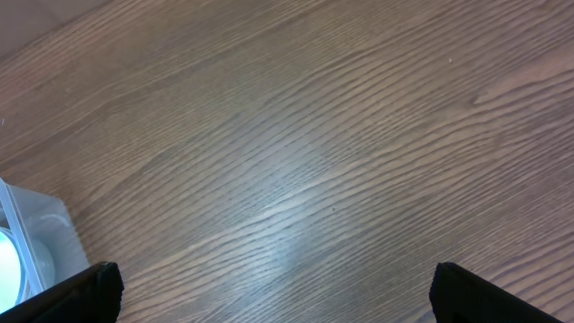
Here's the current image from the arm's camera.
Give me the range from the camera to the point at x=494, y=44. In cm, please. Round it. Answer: 40 cm
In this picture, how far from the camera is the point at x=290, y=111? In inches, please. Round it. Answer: 16 in
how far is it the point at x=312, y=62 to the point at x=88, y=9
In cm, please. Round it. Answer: 34 cm
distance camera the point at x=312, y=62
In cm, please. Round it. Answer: 41 cm
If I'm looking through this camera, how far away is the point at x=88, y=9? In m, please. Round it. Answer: 0.45 m
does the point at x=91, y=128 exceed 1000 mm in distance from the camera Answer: no
